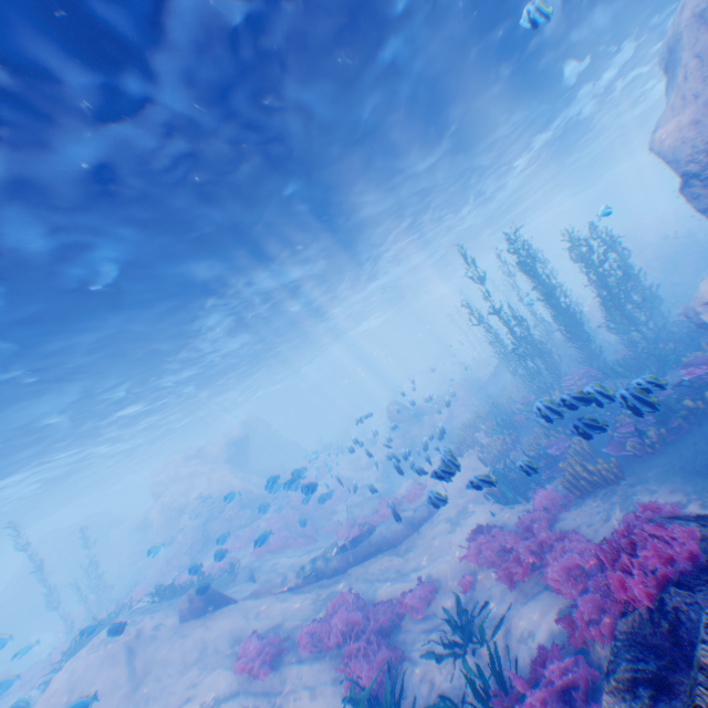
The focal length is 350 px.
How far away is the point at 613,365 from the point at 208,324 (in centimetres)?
1792

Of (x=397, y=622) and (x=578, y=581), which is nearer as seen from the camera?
(x=578, y=581)

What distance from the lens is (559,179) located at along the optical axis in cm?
3562

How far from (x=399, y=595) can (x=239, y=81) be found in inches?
521

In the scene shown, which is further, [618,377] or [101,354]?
[101,354]

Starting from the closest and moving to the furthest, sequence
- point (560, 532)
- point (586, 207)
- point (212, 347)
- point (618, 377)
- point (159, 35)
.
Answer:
point (159, 35) < point (560, 532) < point (618, 377) < point (212, 347) < point (586, 207)

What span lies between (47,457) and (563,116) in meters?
38.5

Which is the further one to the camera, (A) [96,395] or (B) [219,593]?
(A) [96,395]

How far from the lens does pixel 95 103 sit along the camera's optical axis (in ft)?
21.5

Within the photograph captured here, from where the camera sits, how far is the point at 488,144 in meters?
18.1

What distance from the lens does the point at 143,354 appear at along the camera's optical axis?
17422 millimetres

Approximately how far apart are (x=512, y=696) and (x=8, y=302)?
46.5 ft

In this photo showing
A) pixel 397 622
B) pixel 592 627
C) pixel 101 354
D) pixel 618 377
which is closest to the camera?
pixel 592 627

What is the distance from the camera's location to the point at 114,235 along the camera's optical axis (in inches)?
378

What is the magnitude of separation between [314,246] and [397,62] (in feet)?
28.3

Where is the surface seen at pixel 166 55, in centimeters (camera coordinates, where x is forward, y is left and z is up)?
(649, 344, 547)

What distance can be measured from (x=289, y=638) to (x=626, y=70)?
30.9 metres

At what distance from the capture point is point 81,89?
20.4 ft

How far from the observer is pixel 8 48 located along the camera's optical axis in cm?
525

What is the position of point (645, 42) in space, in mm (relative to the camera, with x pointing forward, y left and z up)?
(17750, -14616, 15614)

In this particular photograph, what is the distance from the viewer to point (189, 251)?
39.8ft

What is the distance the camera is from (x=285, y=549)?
58.3 ft

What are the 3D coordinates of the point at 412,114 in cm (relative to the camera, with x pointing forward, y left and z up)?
(1224, -201, 828)
